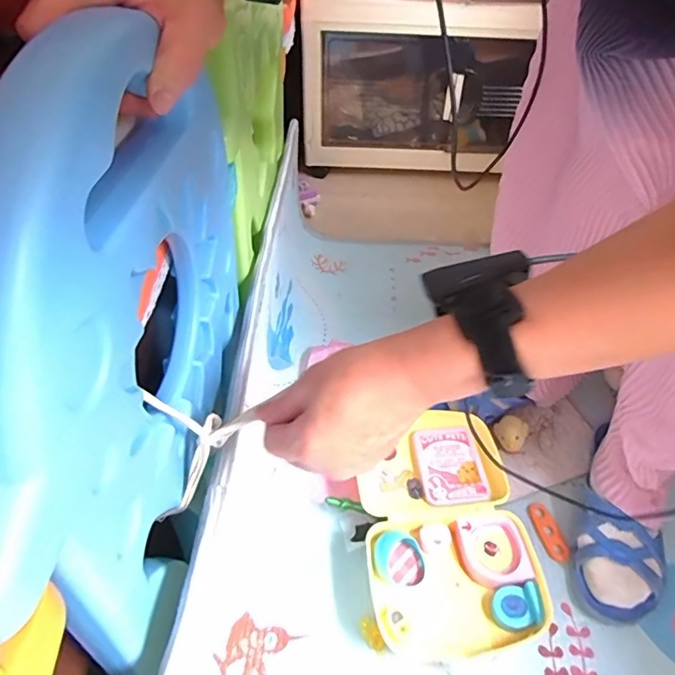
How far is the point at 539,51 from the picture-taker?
54.5cm

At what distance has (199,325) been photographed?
0.435m

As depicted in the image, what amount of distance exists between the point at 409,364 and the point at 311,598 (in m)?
0.432

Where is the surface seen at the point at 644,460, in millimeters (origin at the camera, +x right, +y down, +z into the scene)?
(372, 146, 611)

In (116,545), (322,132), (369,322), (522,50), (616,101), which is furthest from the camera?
(322,132)

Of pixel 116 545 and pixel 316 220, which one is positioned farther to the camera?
pixel 316 220

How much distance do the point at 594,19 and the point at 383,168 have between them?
862 millimetres

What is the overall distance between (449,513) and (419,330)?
1.328ft

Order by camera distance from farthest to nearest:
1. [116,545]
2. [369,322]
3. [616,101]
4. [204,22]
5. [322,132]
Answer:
[322,132] > [369,322] > [616,101] > [116,545] > [204,22]

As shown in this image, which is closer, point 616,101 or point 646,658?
point 616,101

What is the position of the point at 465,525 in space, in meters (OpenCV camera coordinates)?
(0.157, 0.224, 0.628)

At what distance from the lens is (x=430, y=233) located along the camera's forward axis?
48.51 inches

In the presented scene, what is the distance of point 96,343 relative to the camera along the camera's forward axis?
0.229 m

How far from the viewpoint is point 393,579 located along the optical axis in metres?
0.598

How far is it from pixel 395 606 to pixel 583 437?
37.7 centimetres

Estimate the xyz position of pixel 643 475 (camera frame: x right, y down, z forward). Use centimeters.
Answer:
(37.4, 16.5, 61.8)

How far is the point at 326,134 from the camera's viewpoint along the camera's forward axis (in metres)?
1.261

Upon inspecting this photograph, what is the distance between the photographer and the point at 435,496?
656 mm

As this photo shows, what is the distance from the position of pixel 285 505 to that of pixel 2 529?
1.681 feet

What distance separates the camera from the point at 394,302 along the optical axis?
0.941 m

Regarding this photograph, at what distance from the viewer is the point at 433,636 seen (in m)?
0.556

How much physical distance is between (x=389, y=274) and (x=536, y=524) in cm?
49.9

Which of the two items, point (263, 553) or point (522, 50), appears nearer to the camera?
point (263, 553)
